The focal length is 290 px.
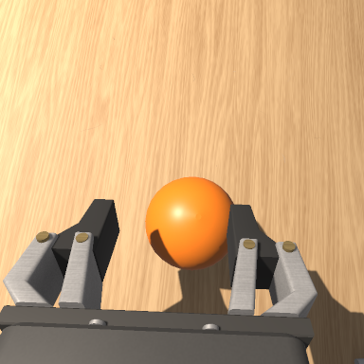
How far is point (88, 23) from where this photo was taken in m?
0.24

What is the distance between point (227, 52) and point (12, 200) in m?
0.20

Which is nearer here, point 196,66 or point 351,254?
point 351,254

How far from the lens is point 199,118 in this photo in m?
0.23

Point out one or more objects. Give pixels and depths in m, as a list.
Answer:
- ball (188, 223): 0.152 m

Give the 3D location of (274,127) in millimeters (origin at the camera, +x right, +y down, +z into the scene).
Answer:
(76, -44, 234)

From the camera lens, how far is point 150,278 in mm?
198

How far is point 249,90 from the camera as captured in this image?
0.787 feet

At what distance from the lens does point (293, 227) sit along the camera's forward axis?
21.5 centimetres

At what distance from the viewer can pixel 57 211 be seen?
203mm

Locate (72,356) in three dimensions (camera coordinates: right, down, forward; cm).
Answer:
(-2.9, 4.6, 7.9)

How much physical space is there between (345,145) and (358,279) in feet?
0.35

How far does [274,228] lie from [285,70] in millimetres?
137

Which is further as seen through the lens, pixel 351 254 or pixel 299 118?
pixel 299 118

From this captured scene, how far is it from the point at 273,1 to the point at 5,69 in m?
0.23

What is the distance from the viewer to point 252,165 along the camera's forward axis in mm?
224

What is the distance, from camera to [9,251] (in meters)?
0.19
